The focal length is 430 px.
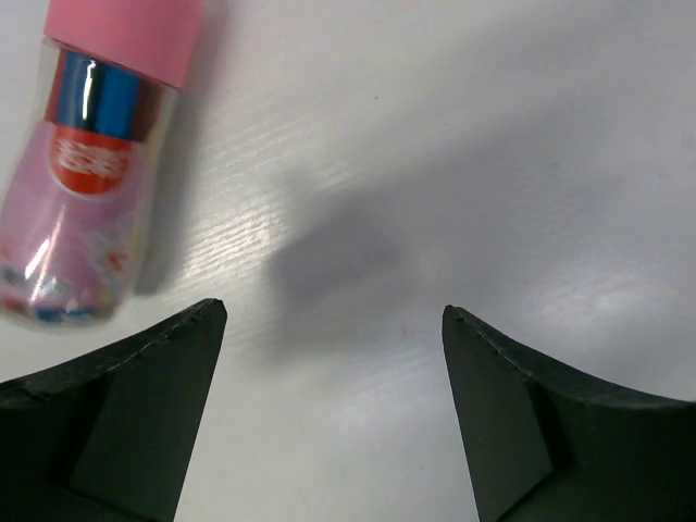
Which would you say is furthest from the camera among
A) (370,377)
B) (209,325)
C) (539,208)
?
(370,377)

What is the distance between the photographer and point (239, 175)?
0.17 meters

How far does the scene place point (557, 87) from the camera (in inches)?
5.89

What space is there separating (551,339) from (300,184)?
0.12m

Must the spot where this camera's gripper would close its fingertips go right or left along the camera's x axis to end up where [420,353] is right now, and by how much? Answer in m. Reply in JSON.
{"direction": "right", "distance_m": 0.036}

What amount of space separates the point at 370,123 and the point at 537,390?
115 mm

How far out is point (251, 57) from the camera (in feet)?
0.52

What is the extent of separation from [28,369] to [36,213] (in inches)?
3.98

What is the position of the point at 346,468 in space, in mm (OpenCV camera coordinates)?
(-1, 92, 193)

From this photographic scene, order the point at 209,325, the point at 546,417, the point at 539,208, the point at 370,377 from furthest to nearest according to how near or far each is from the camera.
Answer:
1. the point at 370,377
2. the point at 539,208
3. the point at 209,325
4. the point at 546,417

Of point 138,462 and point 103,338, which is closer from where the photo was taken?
point 138,462

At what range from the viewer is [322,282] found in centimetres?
17.4

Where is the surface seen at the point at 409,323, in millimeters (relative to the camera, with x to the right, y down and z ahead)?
(25, 24, 175)

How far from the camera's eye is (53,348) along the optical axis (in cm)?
19.4

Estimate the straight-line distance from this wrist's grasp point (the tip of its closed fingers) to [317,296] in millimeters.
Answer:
27

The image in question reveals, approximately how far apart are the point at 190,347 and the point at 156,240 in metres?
0.07

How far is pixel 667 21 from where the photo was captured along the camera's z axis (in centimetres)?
14.2

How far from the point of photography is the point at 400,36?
0.15m

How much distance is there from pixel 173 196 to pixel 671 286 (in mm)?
198

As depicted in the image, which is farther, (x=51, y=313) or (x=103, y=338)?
(x=103, y=338)

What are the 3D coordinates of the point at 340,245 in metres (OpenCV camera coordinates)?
(-0.003, -0.008, 0.170)

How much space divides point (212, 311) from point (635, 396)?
11.5cm

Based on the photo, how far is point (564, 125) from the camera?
152 mm

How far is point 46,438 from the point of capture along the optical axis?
0.06 metres

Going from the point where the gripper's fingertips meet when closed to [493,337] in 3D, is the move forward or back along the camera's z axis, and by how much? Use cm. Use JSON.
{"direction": "back", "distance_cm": 4.2}

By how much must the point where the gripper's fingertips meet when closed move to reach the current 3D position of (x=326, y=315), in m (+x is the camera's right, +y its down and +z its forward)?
(-0.003, 0.004, 0.028)
